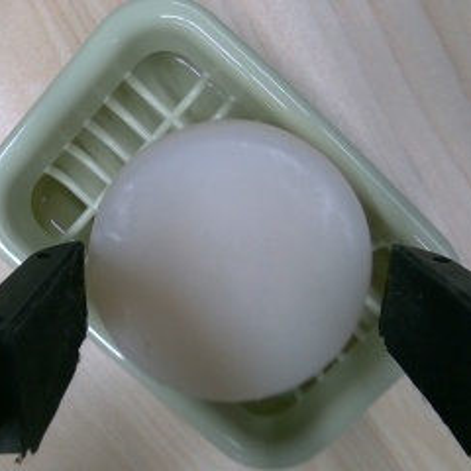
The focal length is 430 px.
- Set the gripper width for the round white soap bar: how wide is it?
[A] 1 inch
[B] 2 inches
- B
- For my depth test, please say which of the round white soap bar and the pale green slatted soap dish is the farther object.
[A] the round white soap bar
[B] the pale green slatted soap dish
- B
